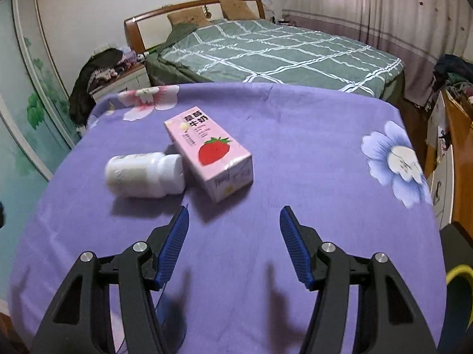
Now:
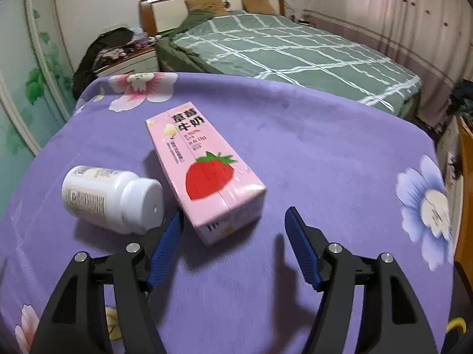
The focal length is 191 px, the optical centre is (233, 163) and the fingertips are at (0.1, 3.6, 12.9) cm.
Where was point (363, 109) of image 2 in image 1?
[330, 93]
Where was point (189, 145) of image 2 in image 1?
[199, 135]
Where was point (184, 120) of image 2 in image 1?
[193, 119]
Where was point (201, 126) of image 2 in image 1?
[206, 122]
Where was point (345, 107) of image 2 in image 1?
[314, 94]
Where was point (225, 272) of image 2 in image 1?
[229, 224]
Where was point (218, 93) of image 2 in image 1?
[212, 97]
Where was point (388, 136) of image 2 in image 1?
[353, 110]
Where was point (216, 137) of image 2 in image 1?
[217, 127]
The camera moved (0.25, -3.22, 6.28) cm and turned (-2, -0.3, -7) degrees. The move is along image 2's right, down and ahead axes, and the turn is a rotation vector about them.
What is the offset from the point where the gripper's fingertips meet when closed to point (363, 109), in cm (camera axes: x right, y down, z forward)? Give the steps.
In image 1: (330, 93)
Lens distortion: too large to triangulate
Estimated depth ≈ 19.6 cm
Right of the camera ≈ 16.6 cm
Down from the camera ≈ -6.9 cm
From the fingertips = (right, down, depth) - fingertips = (16.6, -6.9, 19.6) - (0.1, 3.6, 12.9) = (16.5, -10.5, 6.7) cm
Between the fingers? no
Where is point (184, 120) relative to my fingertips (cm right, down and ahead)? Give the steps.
In image 1: (193, 119)
Lens distortion: small
With the camera's turn undone = (193, 119) rotated by (2, 0.3, 7) degrees = (200, 107)
Disparity in x = 200 - 184 = 16 px
Pixels from centre = 200 - 233 = -33 px
Depth = (focal length * move right - pixels from centre * move ahead) / disparity = (191 * 0.25 - (-33) * 6.28) / 16 = (47.75 - (-207.24)) / 16 = 254.99 / 16 = 15.9 cm
Right of the camera ≈ -4.3 cm
Down from the camera ≈ -3.7 cm
From the fingertips = (right, down, depth) - fingertips = (-4.3, -3.7, 15.9) - (0.1, 3.6, 12.9) = (-4.4, -7.3, 3.0) cm
Between the fingers? no
